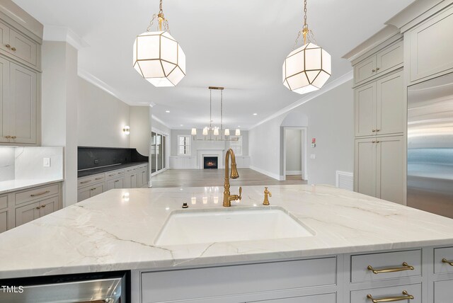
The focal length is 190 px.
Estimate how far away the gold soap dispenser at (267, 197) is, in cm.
130.8
